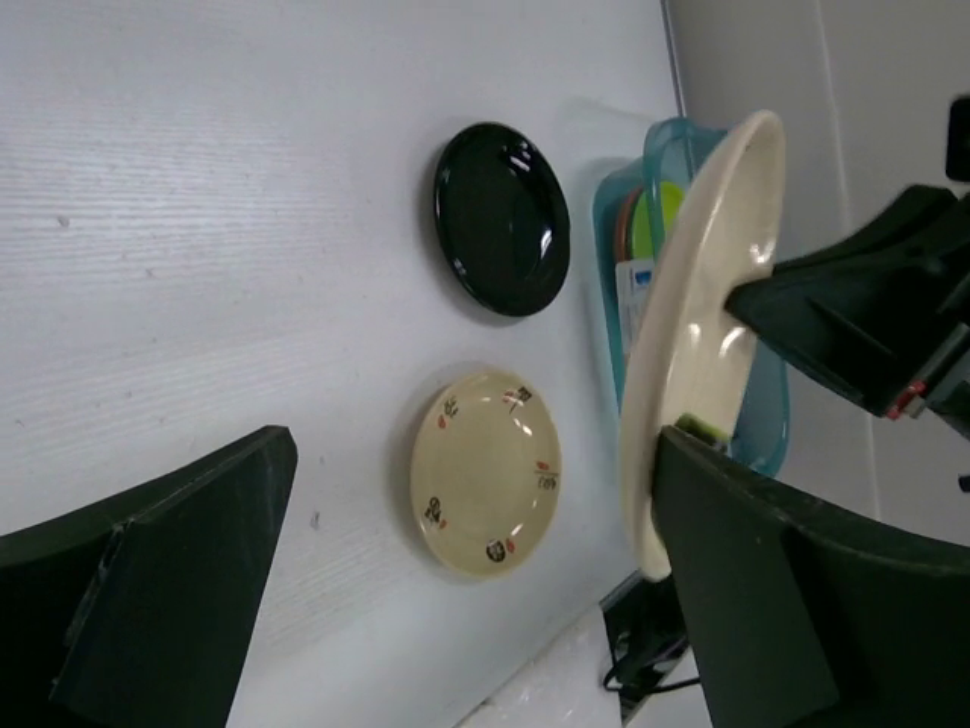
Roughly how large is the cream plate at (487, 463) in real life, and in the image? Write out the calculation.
Real span ≈ 14.8 cm
Opposite edges: (485, 372), (485, 577)
Apparent span = 577 - 372 = 205 px
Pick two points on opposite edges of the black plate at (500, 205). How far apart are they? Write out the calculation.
Real span ≈ 14.6 cm
Opposite edges: (488, 124), (515, 316)
Apparent span = √((515 - 488)² + (316 - 124)²) = 194 px
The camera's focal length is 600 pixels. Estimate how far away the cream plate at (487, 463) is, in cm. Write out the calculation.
Distance = focal length · real span / apparent span = 600 · 14.8 / 205 = 43.3 cm
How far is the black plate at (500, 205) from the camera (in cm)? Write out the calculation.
Distance = focal length · real span / apparent span = 600 · 14.6 / 194 = 45.2 cm
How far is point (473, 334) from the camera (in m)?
0.446
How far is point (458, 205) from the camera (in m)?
0.430
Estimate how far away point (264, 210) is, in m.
0.336
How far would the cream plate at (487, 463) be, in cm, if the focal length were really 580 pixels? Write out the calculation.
Distance = focal length · real span / apparent span = 580 · 14.8 / 205 = 41.9 cm
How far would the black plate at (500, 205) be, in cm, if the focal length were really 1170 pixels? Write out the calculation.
Distance = focal length · real span / apparent span = 1170 · 14.6 / 194 = 88.1 cm
